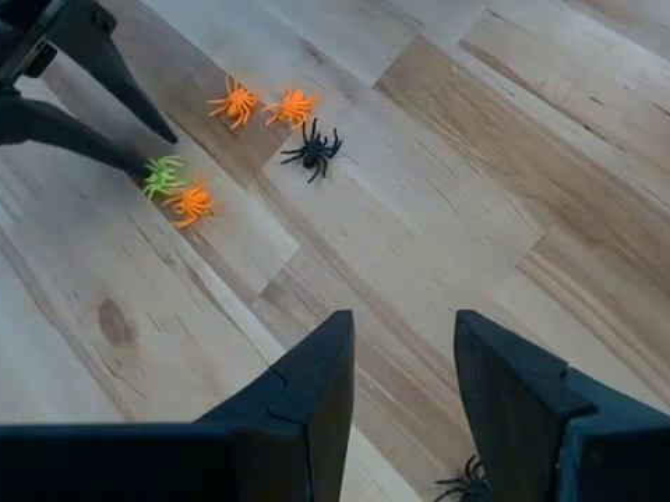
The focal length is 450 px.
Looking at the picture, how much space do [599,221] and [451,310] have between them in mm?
77

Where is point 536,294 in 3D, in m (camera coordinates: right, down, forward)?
(0.091, 0.020, 0.198)

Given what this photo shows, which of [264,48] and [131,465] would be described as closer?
[131,465]

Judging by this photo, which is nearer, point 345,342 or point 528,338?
point 345,342

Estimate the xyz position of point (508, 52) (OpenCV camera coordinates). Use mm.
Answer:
(88, -100, 222)

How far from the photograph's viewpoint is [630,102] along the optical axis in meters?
0.199

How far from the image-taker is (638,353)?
180mm

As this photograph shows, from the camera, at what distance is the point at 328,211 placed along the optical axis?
0.786ft

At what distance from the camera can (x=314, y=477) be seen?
6.3cm

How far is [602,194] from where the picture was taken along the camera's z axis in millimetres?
196

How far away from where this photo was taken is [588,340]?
0.614 ft

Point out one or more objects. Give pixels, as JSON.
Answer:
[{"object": "black spider", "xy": [466, 484]}]

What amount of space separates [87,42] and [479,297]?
0.232 m

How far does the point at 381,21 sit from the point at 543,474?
9.67 inches

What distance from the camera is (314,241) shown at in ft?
0.783

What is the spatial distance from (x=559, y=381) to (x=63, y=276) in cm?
30.2

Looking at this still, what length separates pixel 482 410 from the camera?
85 millimetres

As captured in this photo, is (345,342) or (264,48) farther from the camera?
(264,48)
